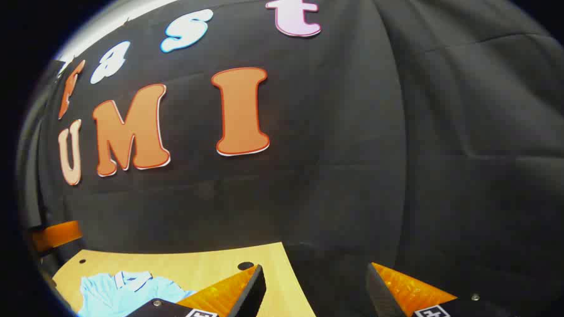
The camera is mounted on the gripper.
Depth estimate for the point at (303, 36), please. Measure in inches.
23.6 inches
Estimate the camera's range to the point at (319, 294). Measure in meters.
0.688 meters
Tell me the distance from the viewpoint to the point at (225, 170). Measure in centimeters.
63.1 centimeters
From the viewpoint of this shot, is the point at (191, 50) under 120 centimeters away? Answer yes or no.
Yes
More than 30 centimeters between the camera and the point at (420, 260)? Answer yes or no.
Yes
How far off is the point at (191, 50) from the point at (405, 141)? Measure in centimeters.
81.6 centimeters
